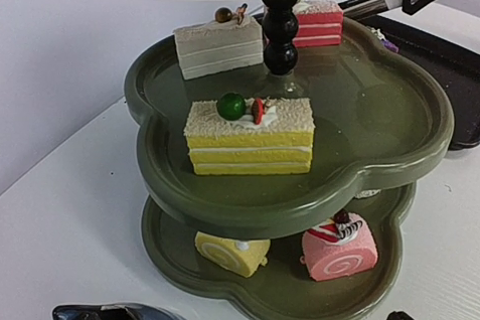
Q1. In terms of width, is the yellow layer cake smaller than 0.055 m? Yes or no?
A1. Yes.

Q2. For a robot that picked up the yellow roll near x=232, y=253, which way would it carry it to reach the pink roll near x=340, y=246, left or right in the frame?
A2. Right.

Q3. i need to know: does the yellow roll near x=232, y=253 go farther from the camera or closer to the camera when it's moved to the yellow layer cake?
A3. Closer.

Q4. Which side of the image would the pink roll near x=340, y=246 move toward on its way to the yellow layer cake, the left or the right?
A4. Left.

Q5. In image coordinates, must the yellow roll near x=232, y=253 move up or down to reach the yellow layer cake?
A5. Up.

